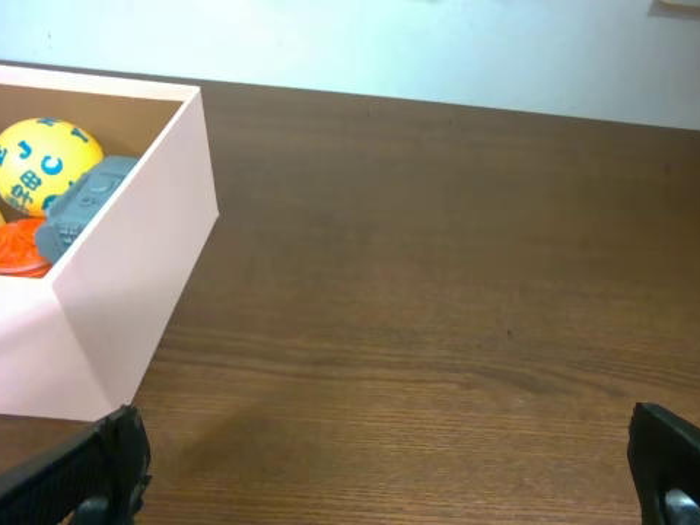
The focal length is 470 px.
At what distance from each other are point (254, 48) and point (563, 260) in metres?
0.422

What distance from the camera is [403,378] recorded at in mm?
280

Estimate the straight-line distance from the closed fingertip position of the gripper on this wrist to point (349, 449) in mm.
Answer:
163

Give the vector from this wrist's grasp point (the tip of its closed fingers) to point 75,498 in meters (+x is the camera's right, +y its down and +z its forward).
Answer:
(-0.049, 0.004, -0.016)

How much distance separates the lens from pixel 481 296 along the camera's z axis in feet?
1.106

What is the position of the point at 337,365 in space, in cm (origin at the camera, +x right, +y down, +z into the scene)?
(-0.7, 6.1, 28.4)

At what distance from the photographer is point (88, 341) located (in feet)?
0.683

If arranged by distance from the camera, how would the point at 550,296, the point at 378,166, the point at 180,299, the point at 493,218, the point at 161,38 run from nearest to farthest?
the point at 180,299 < the point at 550,296 < the point at 493,218 < the point at 378,166 < the point at 161,38

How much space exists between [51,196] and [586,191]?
451 mm

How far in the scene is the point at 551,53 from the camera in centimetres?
54.8

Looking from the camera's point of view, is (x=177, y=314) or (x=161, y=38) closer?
(x=177, y=314)

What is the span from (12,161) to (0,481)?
283 mm

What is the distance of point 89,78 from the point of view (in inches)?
12.45

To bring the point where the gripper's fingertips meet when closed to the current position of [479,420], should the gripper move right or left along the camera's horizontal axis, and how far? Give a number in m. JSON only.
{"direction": "right", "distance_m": 0.068}

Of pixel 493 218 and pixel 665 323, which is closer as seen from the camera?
pixel 665 323

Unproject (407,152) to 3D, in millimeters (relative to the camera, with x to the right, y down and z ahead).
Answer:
(60, -114, 489)

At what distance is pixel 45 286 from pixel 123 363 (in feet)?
0.255

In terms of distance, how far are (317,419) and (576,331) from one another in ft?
0.616

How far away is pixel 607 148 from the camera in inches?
21.13

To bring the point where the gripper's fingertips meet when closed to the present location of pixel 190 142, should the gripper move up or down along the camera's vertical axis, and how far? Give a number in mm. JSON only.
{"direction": "up", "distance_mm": 112}

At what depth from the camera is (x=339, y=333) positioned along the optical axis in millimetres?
303

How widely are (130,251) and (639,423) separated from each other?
225mm

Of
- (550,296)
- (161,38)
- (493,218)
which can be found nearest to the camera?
(550,296)

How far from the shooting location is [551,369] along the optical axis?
29.1 cm

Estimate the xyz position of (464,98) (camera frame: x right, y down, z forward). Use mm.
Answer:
(145, -207, 589)

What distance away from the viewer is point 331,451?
244 millimetres

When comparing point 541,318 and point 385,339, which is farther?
point 541,318
